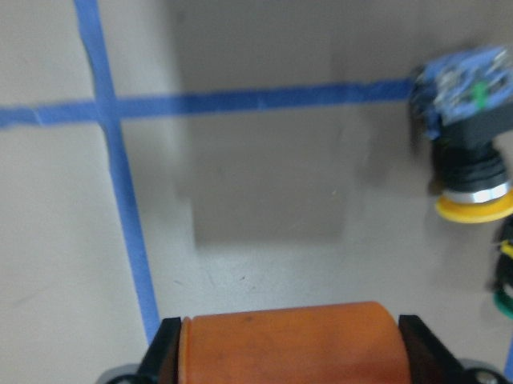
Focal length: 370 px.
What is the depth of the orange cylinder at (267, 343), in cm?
12.9
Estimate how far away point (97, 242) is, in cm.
19.8
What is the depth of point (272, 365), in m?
0.126
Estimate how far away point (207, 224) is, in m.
0.200
